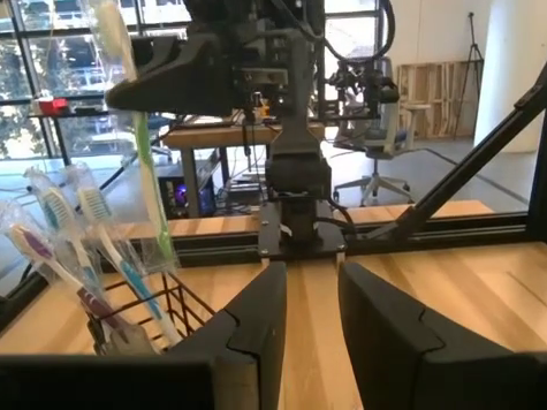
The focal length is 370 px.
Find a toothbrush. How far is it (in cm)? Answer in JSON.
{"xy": [29, 242], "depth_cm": 22.7}
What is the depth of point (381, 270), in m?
0.504
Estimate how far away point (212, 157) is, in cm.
265.7
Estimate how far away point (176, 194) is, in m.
2.294
